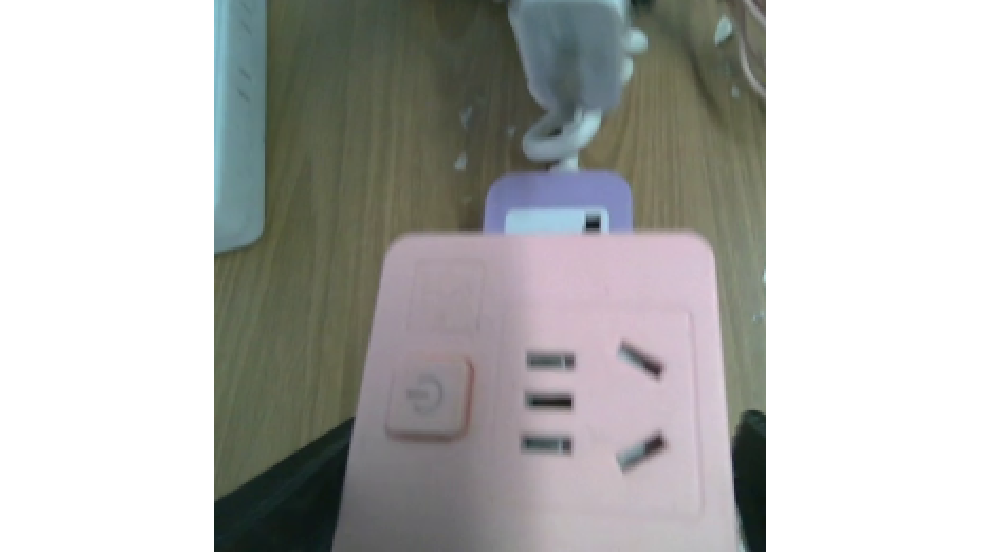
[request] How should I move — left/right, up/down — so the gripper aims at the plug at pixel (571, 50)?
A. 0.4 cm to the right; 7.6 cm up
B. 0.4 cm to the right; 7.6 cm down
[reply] A
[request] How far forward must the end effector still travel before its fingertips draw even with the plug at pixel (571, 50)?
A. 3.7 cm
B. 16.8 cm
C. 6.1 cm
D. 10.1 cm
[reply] C
